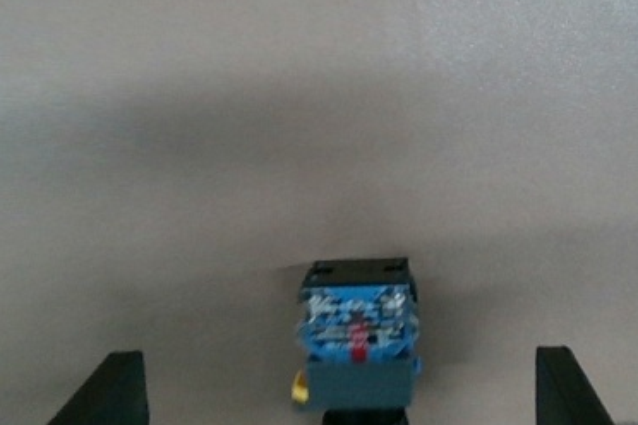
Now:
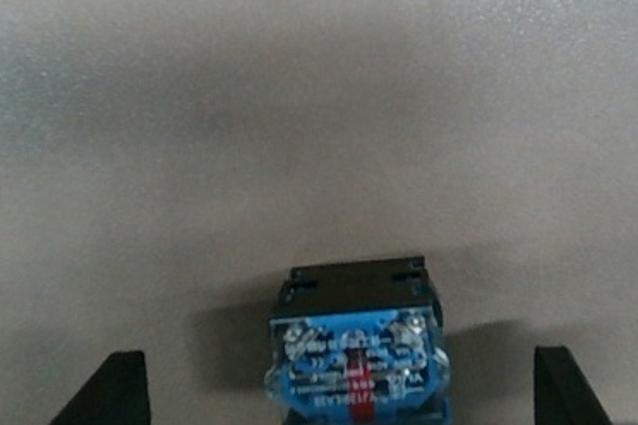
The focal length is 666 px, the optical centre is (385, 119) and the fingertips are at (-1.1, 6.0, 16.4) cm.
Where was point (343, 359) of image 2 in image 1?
[347, 317]
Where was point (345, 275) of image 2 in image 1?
[351, 266]
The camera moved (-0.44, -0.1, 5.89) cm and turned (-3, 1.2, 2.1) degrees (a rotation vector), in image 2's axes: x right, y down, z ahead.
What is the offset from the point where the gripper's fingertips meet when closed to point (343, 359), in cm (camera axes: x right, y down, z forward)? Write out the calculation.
Same point in image 1: (347, 317)
Lens distortion: small
Corrected for the turn = (347, 317) rotated by (3, -1.2, -2.1) degrees = (340, 281)
Parallax in y = 281 − 359 = -78 px
Pixels from centre = 281 − 119 = 162 px
Depth = (focal length × move down − pixels from centre × move ahead) / parallax = (666 × (-0.1) − 162 × 5.89) / (-78) = (-66.6 − 954.18) / (-78) = -1020.78 / (-78) = 13.1 cm
Right of the camera = (x − centre x) × depth / focal length = (343 − 385) × 13.1 / 666 = -0.8 cm
Down from the camera = (y − centre y) × depth / focal length = (359 − 119) × 13.1 / 666 = 4.7 cm
From the fingertips = (right, down, depth) − fingertips = (-0.8, 4.7, 13.1) − (-1.1, 6.0, 16.4) = (0.3, -1.3, -3.3) cm
Between the fingers? maybe
